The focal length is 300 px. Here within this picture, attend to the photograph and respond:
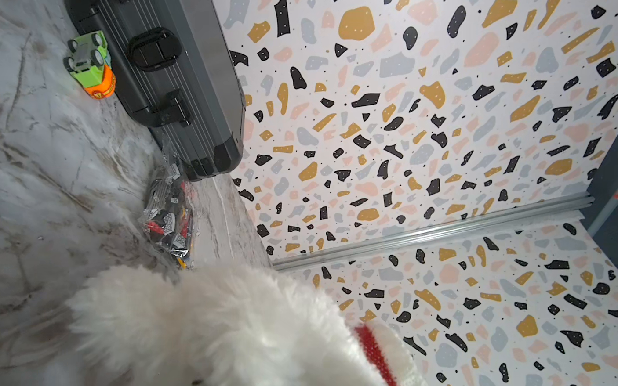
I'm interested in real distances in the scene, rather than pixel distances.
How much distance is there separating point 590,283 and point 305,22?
98.6 centimetres

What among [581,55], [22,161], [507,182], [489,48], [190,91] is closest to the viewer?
[22,161]

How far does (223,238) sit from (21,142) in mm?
388

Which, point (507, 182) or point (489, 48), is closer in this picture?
point (489, 48)

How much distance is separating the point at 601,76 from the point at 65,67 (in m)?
0.989

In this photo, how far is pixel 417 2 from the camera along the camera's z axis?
592mm

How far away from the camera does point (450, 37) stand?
0.644 m

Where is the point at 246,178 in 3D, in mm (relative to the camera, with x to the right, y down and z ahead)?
(-169, -33, 766)

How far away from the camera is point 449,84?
2.320 ft

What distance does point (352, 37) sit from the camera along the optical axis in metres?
0.604

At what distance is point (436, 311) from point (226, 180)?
689 millimetres

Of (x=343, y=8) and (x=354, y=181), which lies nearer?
(x=343, y=8)

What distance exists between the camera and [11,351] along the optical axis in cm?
14.1

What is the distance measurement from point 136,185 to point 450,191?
2.789 ft

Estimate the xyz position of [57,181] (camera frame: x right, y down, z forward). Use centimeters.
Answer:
(-19.6, -0.9, 20.2)

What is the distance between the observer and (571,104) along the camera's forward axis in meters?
0.802

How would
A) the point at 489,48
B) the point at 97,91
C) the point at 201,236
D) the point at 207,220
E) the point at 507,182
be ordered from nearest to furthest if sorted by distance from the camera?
the point at 97,91
the point at 201,236
the point at 207,220
the point at 489,48
the point at 507,182

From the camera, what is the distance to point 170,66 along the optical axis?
12.38 inches

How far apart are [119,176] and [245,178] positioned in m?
0.490

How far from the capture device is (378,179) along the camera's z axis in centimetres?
84.9

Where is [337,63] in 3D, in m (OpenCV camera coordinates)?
(0.049, -0.238, 0.630)

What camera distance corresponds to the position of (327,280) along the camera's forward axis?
3.203 feet

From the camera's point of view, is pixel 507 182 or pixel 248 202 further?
pixel 507 182
